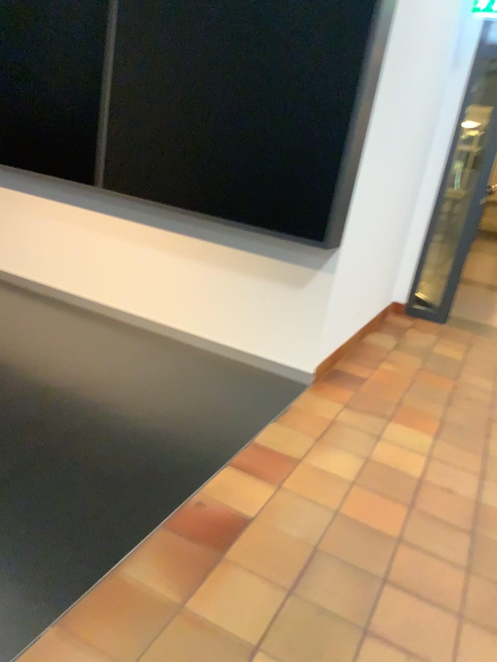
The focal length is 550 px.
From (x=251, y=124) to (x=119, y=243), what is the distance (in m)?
1.30

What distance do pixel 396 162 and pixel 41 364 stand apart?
2848 mm

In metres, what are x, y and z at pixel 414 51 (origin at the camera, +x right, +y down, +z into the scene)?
(1.08, -1.77, 3.57)

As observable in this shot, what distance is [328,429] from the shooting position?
2.91 meters

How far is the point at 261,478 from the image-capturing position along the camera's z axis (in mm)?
2365

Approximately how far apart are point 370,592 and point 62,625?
969 mm

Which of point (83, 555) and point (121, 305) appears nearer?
point (83, 555)

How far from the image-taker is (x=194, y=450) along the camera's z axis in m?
2.49

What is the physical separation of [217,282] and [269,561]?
189 cm

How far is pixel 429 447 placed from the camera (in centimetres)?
290

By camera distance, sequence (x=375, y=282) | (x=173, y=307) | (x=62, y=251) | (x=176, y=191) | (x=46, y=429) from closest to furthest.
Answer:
1. (x=46, y=429)
2. (x=176, y=191)
3. (x=173, y=307)
4. (x=62, y=251)
5. (x=375, y=282)

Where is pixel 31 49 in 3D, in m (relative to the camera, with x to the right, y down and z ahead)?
(-1.34, -1.70, 3.40)

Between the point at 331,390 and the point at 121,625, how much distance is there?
83.6 inches

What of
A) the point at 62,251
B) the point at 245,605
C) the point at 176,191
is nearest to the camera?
the point at 245,605

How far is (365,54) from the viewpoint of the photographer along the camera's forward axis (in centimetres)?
275

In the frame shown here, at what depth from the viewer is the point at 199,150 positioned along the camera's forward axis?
3.03 metres

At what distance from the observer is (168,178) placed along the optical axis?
315 cm

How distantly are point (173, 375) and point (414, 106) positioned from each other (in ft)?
8.57

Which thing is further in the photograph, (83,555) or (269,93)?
(269,93)

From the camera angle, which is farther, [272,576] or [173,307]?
[173,307]

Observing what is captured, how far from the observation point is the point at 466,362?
4.30 meters

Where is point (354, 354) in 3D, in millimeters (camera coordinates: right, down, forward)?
(809, 231, 4160)

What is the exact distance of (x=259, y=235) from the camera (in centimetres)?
299
